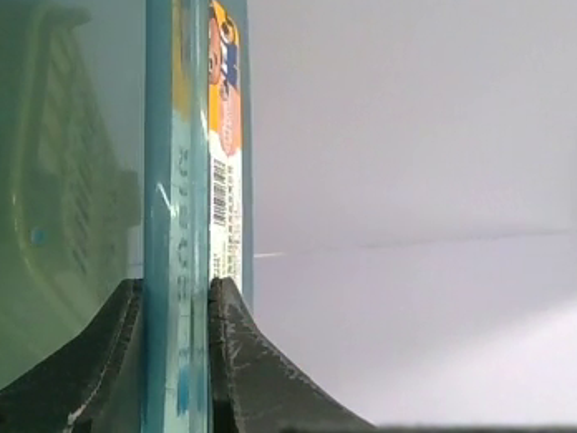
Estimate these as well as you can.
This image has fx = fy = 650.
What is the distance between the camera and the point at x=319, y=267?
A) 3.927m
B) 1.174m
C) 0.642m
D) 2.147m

B

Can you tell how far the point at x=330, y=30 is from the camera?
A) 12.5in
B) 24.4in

B

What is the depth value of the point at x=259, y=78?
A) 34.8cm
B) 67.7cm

B

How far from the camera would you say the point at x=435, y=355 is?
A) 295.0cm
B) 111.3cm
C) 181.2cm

B

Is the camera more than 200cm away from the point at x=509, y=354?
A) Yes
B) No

B

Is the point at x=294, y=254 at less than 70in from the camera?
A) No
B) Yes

B

